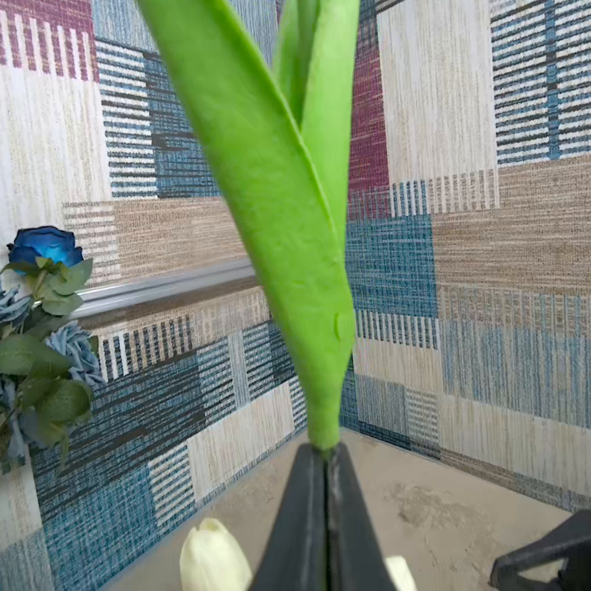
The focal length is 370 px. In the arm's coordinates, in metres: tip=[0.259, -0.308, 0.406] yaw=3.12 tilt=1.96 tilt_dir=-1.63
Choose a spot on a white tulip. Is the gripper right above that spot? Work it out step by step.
White tulip: pixel (212, 562)
Spot straight below the gripper: (318, 464)
Gap right in the image: about -0.059 m
Gap up in the image: about 0.072 m (as if seen from straight overhead; perspective puts the point's pixel below the landing spot)
Image right, in the arm's axes = (cos(yaw), sin(yaw)) = (cos(3.12), sin(3.12)) = (-1.000, 0.022)
Image up, in the arm's axes = (-sin(yaw), cos(yaw)) = (-0.022, -1.000)
Move = gap right * image right + gap up * image up = -0.059 * (-1.000, 0.022) + 0.072 * (-0.022, -1.000) = (0.057, -0.073) m
Goal = tip + move = (0.259, -0.308) + (0.057, -0.073) = (0.316, -0.381) m
Distance to move = sqrt(0.057^2 + (-0.073)^2) = 0.093 m
Lined up (within 0.02 m)? 0.093 >= 0.02, so no
